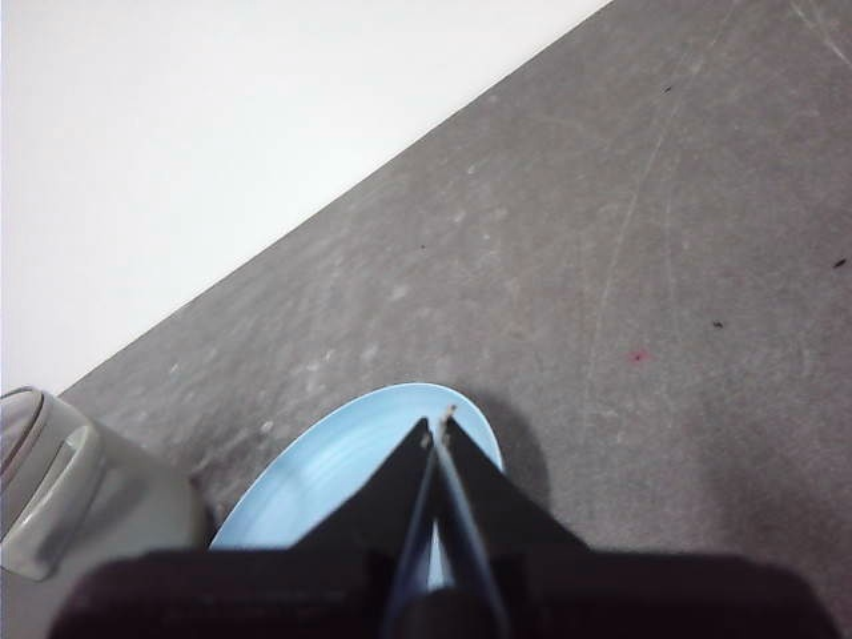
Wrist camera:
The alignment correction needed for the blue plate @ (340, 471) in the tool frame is 56 millimeters left and 139 millimeters down.
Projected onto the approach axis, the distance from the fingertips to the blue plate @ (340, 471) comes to 179 millimeters.
